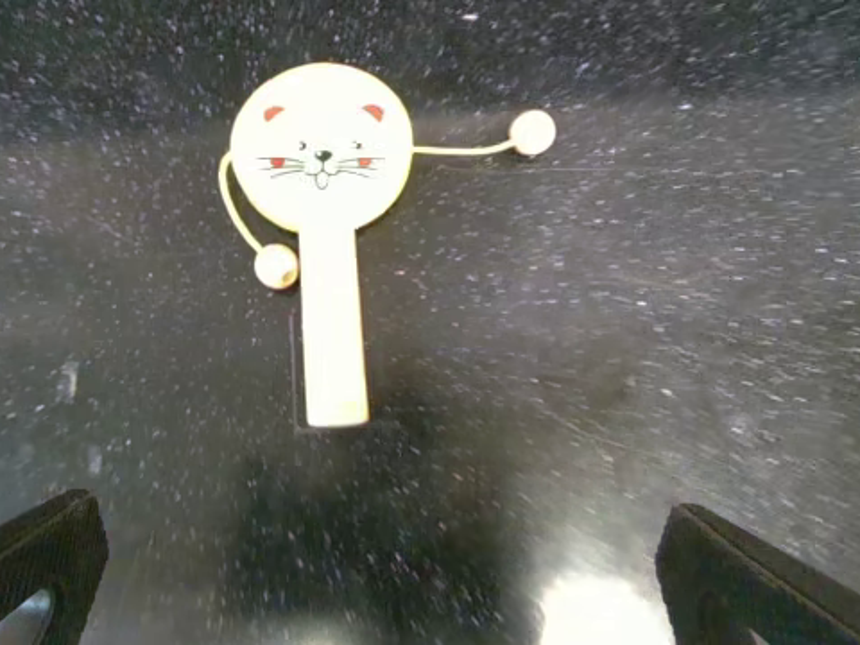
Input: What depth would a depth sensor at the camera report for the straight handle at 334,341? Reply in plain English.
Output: 14.8 centimeters from the camera.
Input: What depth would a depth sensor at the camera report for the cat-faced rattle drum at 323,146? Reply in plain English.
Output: 15.6 centimeters from the camera.
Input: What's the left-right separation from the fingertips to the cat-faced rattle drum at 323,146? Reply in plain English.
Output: My estimate is 1.8 centimeters to the left.
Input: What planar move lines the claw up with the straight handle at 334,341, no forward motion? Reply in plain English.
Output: Approximately 1.3 centimeters to the left and 0.1 centimeters up.
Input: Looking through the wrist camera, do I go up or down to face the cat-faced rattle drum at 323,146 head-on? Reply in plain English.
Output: Camera frame says up.
